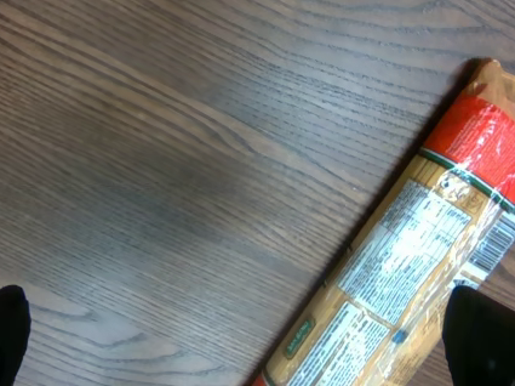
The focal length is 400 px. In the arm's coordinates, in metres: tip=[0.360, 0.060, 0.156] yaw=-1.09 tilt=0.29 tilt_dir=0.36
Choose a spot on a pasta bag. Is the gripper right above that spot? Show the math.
Pasta bag: at (436, 240)
Going straight down, the gripper lands at: (219, 178)
Offset right in the image ≈ 0.130 m
Offset up in the image ≈ -0.030 m
Image right, in the arm's axes = (cos(yaw), sin(yaw)) = (cos(-1.09), sin(-1.09)) = (0.462, -0.887)
Image up, in the arm's axes = (-sin(yaw), cos(yaw)) = (0.887, 0.462)
Move = offset right × image right + offset up × image up = 0.130 × (0.462, -0.887) + (-0.030) × (0.887, 0.462) = (0.033, -0.129) m
Target = tip + move = (0.360, 0.060) + (0.033, -0.129) = (0.393, -0.069) m
Length of the move = √(0.033² + (-0.129)²) = 0.133 m
Lined up (within 0.02 m)? 0.133 ≥ 0.02, so no
